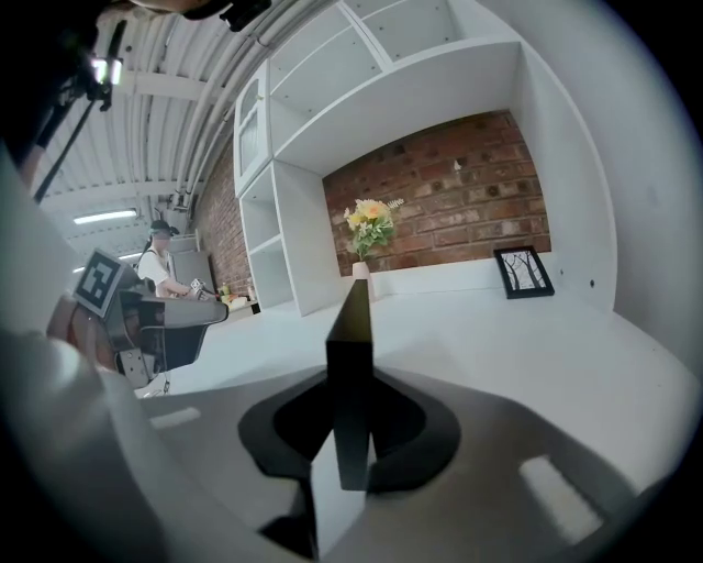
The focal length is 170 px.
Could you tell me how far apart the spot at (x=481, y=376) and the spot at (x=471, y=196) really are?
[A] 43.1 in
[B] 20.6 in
[B]
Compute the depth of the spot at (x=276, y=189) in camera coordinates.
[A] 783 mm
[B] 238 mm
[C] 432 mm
[C]
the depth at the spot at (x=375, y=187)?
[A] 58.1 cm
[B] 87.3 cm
[A]
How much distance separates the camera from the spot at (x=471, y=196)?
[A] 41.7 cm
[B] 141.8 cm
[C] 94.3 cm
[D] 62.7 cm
[A]
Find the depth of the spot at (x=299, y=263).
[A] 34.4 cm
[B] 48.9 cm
[B]
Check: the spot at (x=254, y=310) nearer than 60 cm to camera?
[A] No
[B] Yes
[A]
